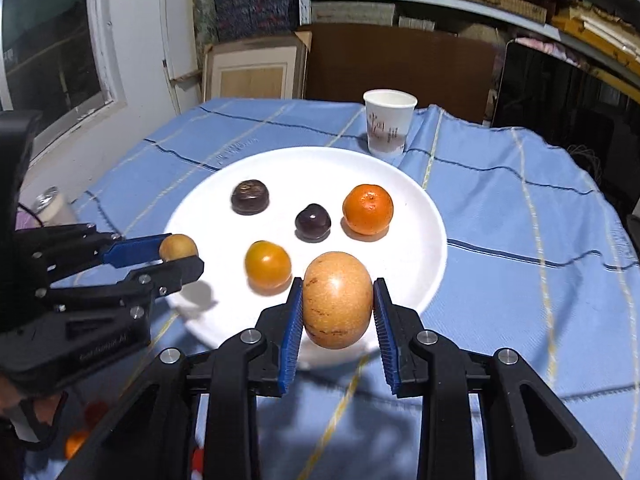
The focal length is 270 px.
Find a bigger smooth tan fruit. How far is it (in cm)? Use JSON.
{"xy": [337, 298], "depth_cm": 10.4}
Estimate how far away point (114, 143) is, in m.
0.957
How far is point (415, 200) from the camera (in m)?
0.263
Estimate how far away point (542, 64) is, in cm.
71.8
